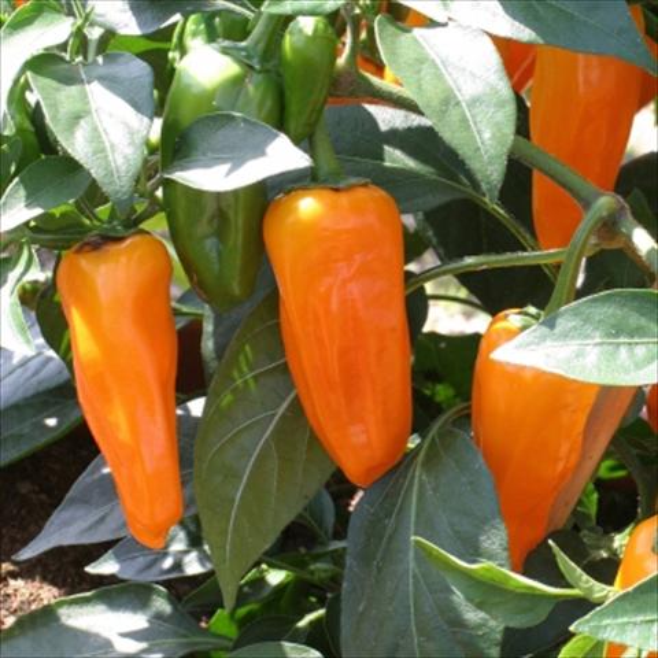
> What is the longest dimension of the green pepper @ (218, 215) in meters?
~0.08 m
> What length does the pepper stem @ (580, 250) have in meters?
~0.04 m
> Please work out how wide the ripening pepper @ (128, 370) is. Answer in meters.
~0.03 m
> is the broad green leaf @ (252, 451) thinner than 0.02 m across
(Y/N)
N
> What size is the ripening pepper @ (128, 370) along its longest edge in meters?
~0.09 m
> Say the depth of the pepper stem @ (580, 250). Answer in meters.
~0.72 m
